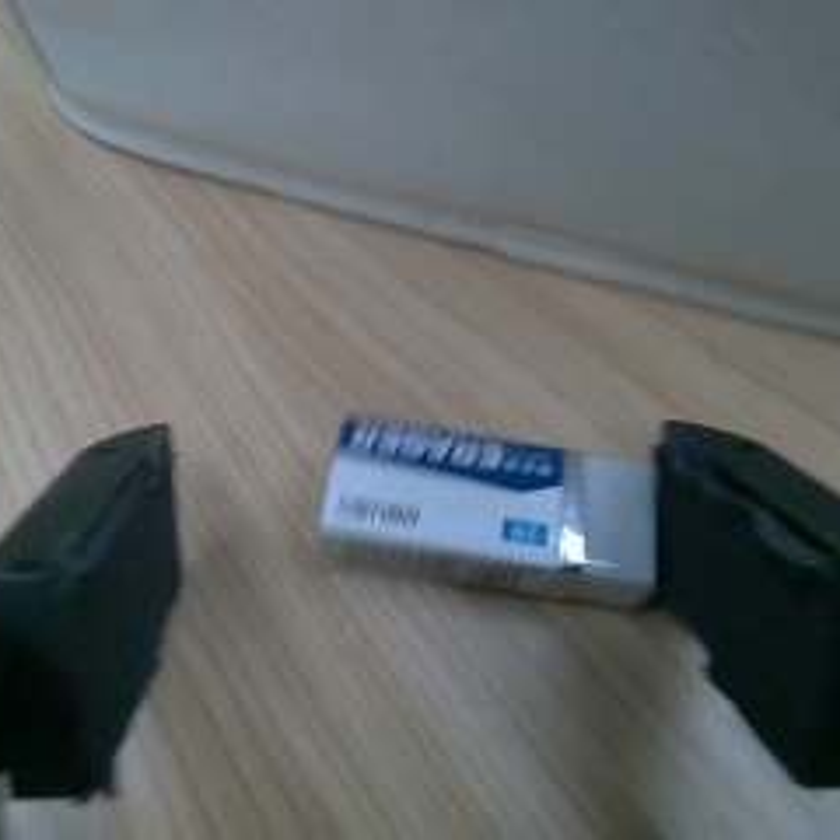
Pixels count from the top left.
| the eraser width (real) | 0.7 inches |
| length estimate for the eraser | 1.6 inches |
